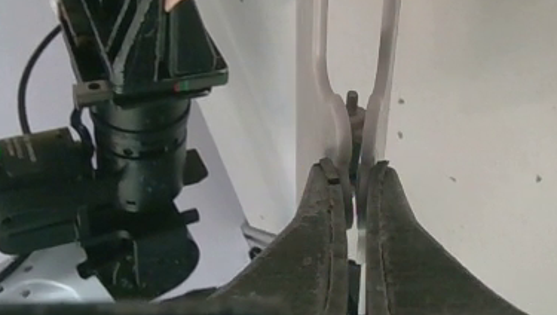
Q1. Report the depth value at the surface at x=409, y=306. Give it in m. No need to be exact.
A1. Maybe 0.07 metres.

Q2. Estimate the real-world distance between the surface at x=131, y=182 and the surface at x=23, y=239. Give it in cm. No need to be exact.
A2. About 7 centimetres apart.

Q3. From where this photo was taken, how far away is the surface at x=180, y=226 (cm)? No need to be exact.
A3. About 44 centimetres.

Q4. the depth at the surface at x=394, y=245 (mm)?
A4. Around 95 millimetres.

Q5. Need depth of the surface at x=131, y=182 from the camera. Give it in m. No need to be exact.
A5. Depth: 0.41 metres.

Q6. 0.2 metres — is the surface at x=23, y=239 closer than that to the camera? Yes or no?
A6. no

